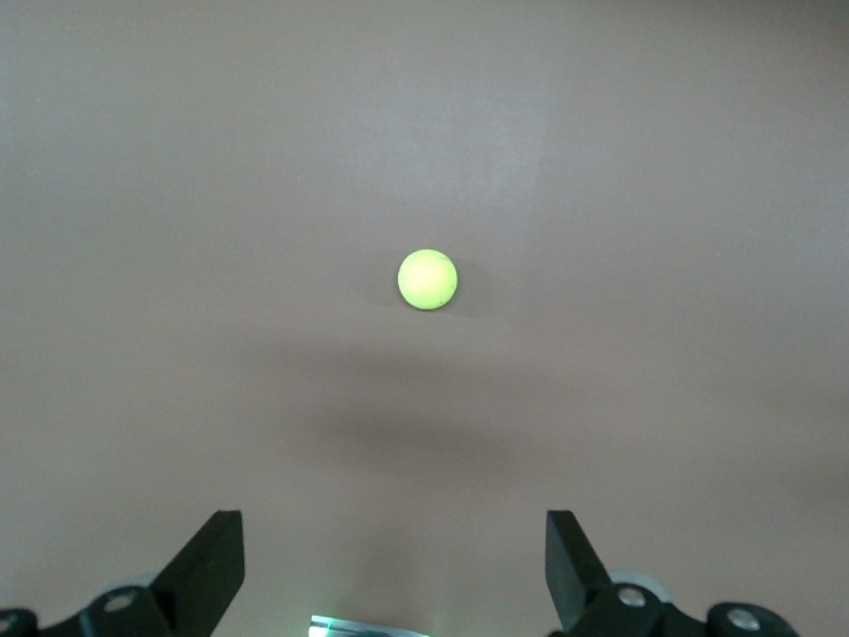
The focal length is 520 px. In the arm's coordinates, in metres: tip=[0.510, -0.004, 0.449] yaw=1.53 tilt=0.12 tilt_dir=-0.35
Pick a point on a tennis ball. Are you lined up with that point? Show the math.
Tennis ball: at (426, 272)
Spot straight below the gripper: (432, 306)
Gap right in the image ≈ -0.006 m
Gap up in the image ≈ 0.039 m
Image right, in the arm's axes = (cos(yaw), sin(yaw)) = (cos(1.53), sin(1.53)) = (0.041, 0.999)
Image up, in the arm's axes = (-sin(yaw), cos(yaw)) = (-0.999, 0.041)
Move = gap right * image right + gap up * image up = -0.006 * (0.041, 0.999) + 0.039 * (-0.999, 0.041) = (-0.039, -0.004) m
Goal = tip + move = (0.510, -0.004) + (-0.039, -0.004) = (0.471, -0.008) m
Distance to move = sqrt((-0.039)^2 + (-0.004)^2) = 0.039 m
Lined up (within 0.02 m)? 0.039 >= 0.02, so no
